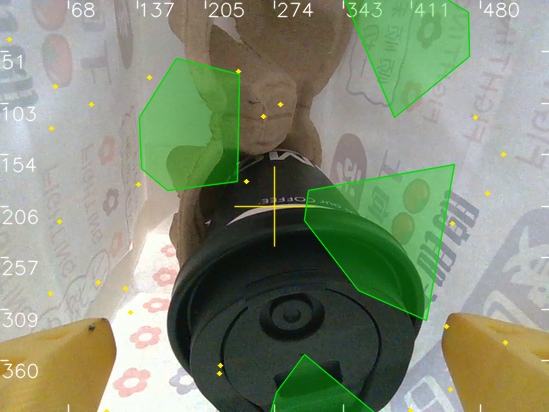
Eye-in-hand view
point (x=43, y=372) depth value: 6.7 cm
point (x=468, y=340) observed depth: 8.3 cm
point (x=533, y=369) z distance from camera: 6.4 cm
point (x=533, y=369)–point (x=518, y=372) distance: 0.4 cm
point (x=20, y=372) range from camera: 6.4 cm
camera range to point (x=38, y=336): 7.9 cm
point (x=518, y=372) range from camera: 6.7 cm
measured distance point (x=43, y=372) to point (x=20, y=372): 0.4 cm
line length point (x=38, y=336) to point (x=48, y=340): 0.4 cm
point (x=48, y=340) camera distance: 7.7 cm
